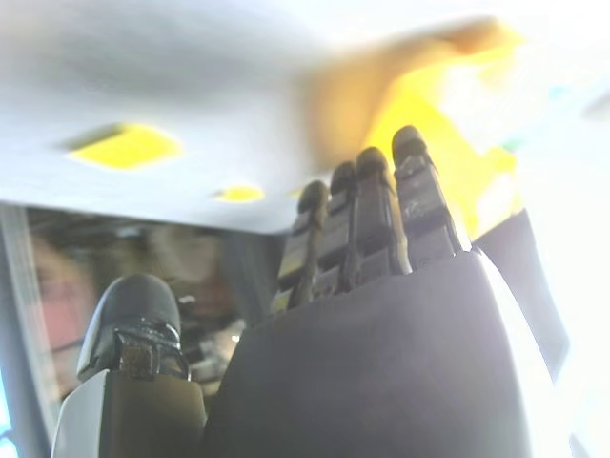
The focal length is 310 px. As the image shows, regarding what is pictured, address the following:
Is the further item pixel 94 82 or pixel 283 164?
pixel 283 164

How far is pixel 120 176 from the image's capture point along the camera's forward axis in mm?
230

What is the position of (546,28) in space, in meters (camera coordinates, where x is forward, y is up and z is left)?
(0.210, 0.147, -0.150)

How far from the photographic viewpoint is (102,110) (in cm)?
15.7

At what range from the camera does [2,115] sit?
0.138 metres

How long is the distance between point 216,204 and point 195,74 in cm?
23.1

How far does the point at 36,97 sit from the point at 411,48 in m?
0.191

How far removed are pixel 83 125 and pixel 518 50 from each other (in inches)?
9.41

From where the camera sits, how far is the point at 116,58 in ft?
0.425

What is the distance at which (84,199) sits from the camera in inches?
9.64

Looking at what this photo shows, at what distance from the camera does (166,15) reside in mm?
118

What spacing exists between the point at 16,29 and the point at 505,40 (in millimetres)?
223

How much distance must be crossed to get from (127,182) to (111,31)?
149mm

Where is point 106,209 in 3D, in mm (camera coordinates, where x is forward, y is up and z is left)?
(278, 30, 195)

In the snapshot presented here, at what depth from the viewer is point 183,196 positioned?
1.014 ft

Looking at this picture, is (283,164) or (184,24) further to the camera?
(283,164)

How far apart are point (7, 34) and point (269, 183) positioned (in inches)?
10.11

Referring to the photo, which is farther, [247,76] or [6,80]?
[247,76]

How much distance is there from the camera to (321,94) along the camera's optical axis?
0.207m

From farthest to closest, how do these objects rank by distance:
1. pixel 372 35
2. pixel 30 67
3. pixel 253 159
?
pixel 253 159, pixel 372 35, pixel 30 67

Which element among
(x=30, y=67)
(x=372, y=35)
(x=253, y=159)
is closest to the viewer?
(x=30, y=67)

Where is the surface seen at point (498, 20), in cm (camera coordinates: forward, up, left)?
(18.4, 13.3, -10.3)

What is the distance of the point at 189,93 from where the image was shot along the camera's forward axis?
0.166 meters
